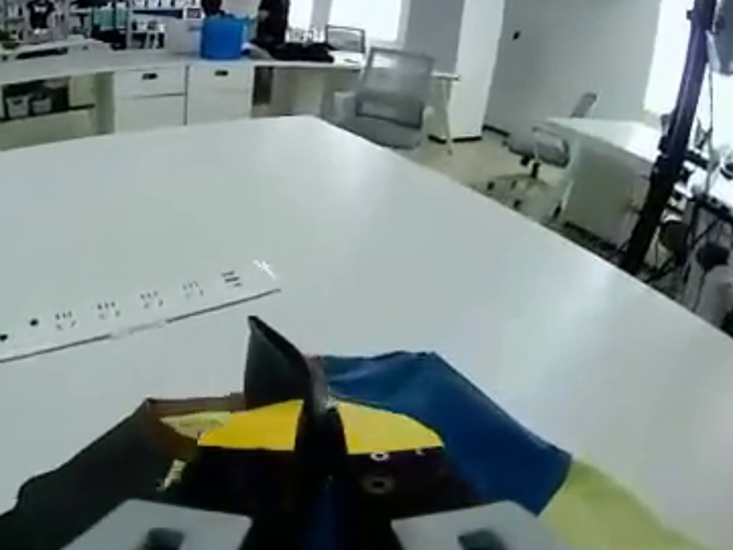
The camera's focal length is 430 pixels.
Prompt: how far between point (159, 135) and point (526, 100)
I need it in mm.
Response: I get 4851 mm.

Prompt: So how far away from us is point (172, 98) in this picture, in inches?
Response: Somewhere near 76.5 in.

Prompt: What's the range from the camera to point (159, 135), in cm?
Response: Looks like 77.0 cm.

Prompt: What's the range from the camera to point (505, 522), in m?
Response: Maybe 0.064 m.

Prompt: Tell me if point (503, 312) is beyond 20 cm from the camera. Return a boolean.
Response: true

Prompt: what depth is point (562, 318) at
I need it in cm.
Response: Approximately 44.3 cm.

